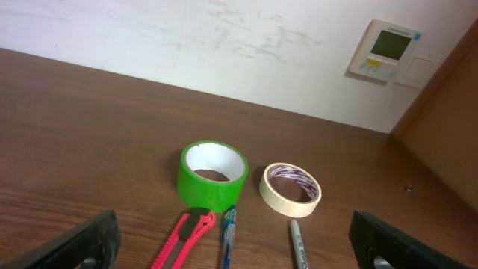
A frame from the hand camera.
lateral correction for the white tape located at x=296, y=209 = right 0.080 meters
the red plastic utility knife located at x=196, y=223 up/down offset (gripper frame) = down 0.138 meters
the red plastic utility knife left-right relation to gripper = left
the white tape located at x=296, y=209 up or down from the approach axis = down
